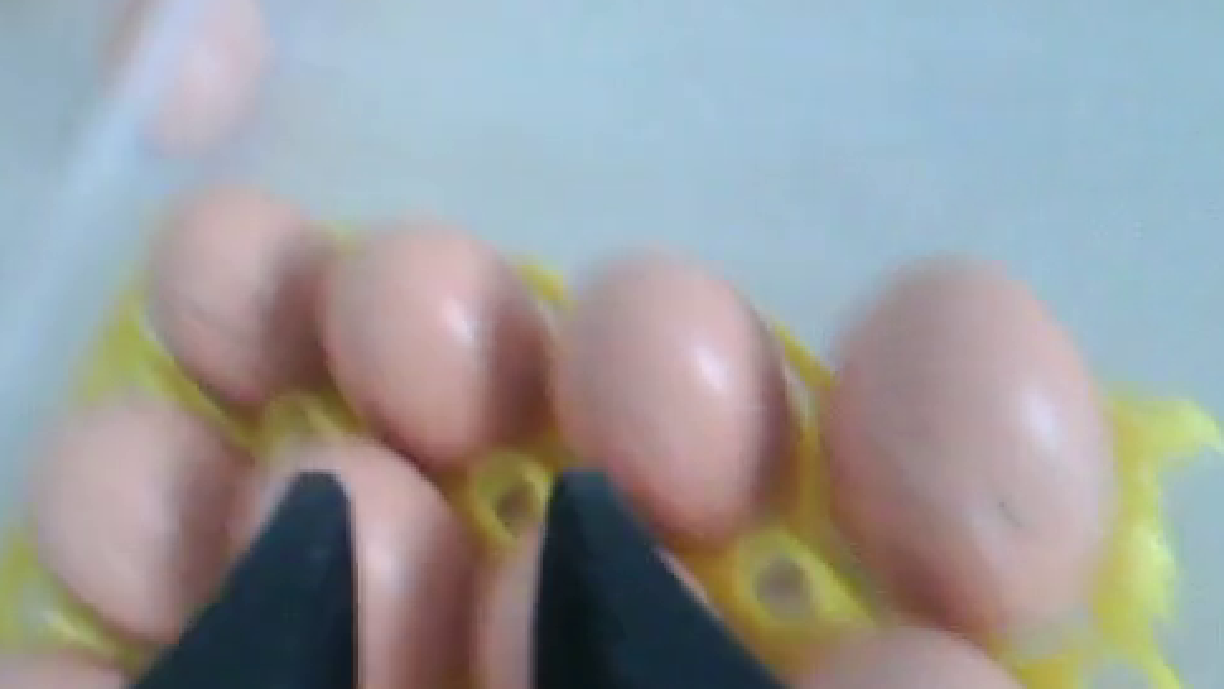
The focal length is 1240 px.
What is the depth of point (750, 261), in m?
0.291
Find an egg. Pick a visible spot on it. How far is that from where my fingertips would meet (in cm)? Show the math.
Where the fingertips would meet: at (453, 559), depth ~ 12.0 cm
Egg: at (962, 425), depth ~ 18.5 cm
Ahead = object depth - fingertip depth = 18.5 - 12.0 = 6.5 cm
Right of the fingertips ~ 7.5 cm
Down from the fingertips ~ -0.3 cm
Straight-line distance = sqrt(ahead**2 + right**2 + down**2) = sqrt(6.5**2 + 7.5**2 + (-0.3)**2) = 9.9 cm
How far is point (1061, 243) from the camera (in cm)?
26.7
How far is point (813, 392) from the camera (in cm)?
22.7
